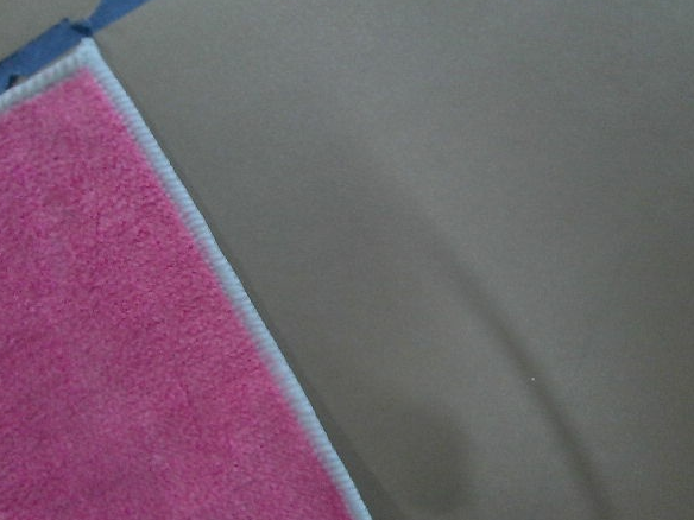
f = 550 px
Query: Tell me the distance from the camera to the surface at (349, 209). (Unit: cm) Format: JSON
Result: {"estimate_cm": 18.6}
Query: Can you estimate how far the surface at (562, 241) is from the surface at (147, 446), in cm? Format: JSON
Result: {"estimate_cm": 15.3}
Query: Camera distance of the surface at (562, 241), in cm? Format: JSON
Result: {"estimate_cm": 18.6}
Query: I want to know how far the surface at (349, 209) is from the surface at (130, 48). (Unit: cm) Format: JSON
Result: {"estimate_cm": 9.4}
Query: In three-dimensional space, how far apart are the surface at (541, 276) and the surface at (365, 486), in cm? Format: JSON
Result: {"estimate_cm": 9.2}
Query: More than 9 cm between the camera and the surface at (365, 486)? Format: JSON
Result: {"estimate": true}
